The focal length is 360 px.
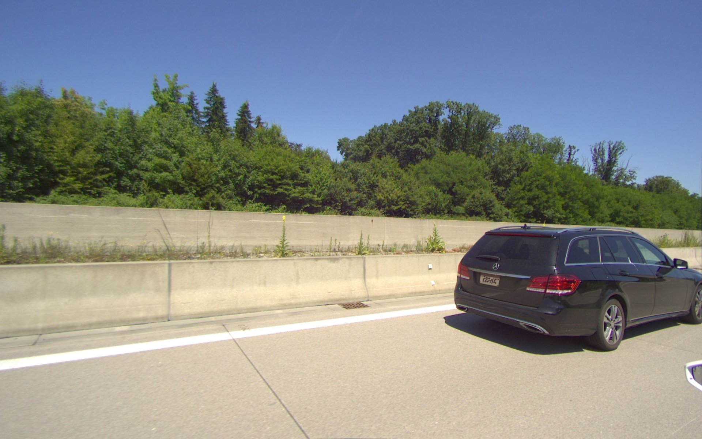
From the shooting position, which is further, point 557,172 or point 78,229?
point 557,172

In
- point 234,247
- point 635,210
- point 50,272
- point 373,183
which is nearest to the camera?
point 50,272

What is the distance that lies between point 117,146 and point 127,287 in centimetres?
2791

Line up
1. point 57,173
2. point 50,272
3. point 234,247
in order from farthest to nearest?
1. point 57,173
2. point 234,247
3. point 50,272

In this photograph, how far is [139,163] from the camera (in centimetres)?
2854

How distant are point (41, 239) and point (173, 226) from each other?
6.98 ft

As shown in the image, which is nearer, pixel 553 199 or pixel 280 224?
pixel 280 224

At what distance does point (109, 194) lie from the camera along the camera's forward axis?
2535 centimetres

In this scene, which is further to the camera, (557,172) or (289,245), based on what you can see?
(557,172)

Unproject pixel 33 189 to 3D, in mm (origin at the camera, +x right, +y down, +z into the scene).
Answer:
(-20566, -2021, 23151)

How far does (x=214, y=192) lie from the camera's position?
27177 millimetres

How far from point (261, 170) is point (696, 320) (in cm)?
3010

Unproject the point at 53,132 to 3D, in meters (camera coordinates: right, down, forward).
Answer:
(-20.40, -5.85, 24.43)

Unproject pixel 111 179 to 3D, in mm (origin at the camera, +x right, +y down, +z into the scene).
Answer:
(-19143, -3268, 28422)

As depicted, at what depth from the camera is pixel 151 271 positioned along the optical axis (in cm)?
539

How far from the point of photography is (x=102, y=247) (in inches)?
264

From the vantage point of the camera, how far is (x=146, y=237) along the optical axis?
732 cm

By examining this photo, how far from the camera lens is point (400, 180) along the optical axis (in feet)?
128

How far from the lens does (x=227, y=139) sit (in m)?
31.2

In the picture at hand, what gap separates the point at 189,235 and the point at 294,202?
82.6 feet

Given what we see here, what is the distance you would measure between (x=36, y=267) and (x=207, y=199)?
22.9 meters

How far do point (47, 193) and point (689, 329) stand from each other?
104ft

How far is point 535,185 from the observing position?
51690 mm
